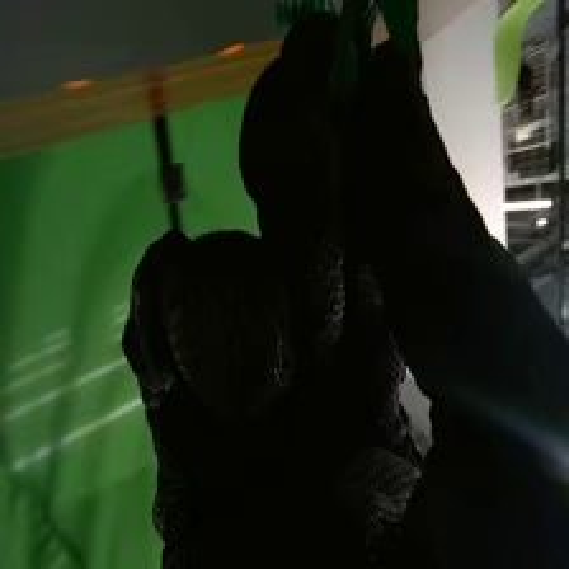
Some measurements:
What's the spatial distance between the spot at pixel 138,539 and the spot at pixel 151,31? Measure in mm. A rough figure will do.
Answer: The direct distance between the spot at pixel 138,539 and the spot at pixel 151,31 works out to 1376 mm.
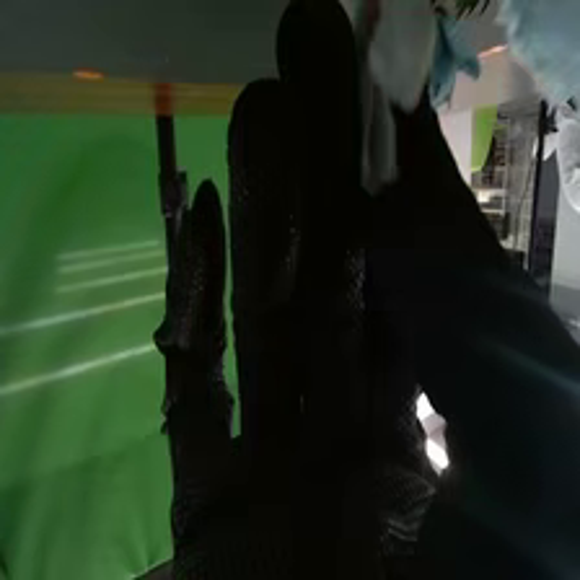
What's the spatial distance between the spot at pixel 34,438 and the spot at pixel 16,322? Measure in mm. A rough figure will do.
Answer: The direct distance between the spot at pixel 34,438 and the spot at pixel 16,322 works out to 246 mm.
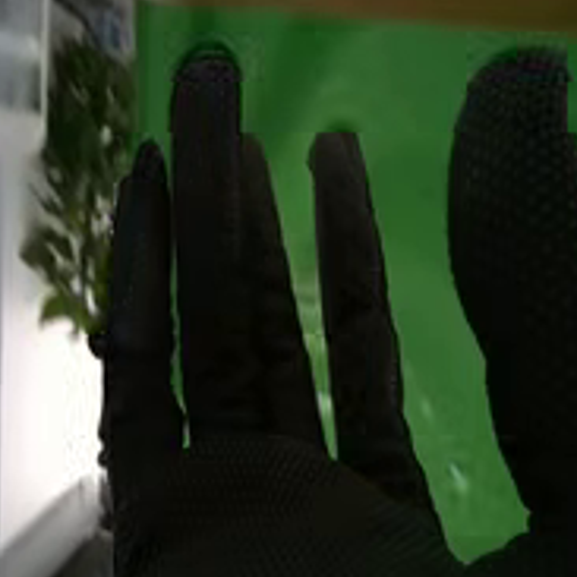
What's the spatial distance between the spot at pixel 96,70 and the leafy plant at 77,168? Measure in mm. A rough figure will do.
Answer: The direct distance between the spot at pixel 96,70 and the leafy plant at 77,168 works out to 428 mm.
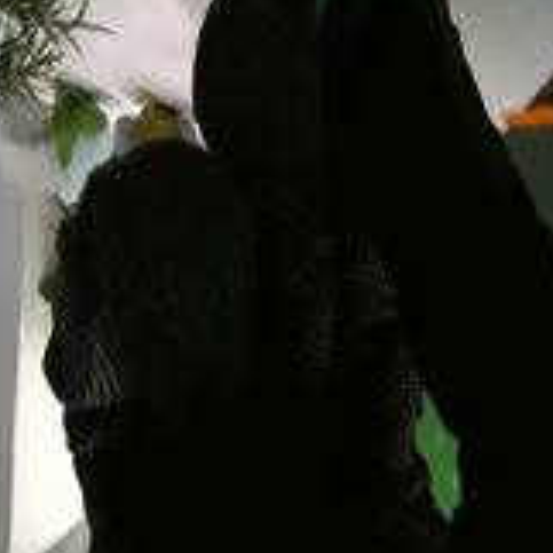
What's the spatial distance between the spot at pixel 22,465 and the spot at pixel 22,461? Measure in mm. A rough figure will do.
Answer: The direct distance between the spot at pixel 22,465 and the spot at pixel 22,461 works out to 17 mm.
